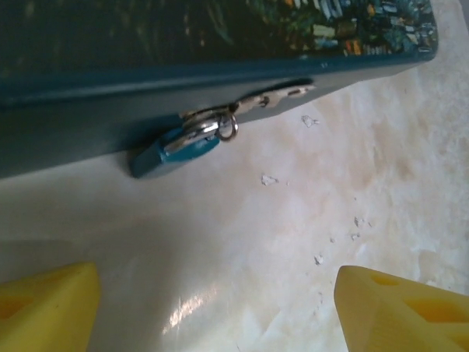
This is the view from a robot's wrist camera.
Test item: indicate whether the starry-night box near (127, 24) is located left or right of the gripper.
Compared with the jaws, the starry-night box near (127, 24) is off to the left.
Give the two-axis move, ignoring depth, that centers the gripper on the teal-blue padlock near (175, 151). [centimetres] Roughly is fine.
Relative to where the gripper currently aims, the teal-blue padlock near (175, 151) lies 1 centimetre left and 4 centimetres up.
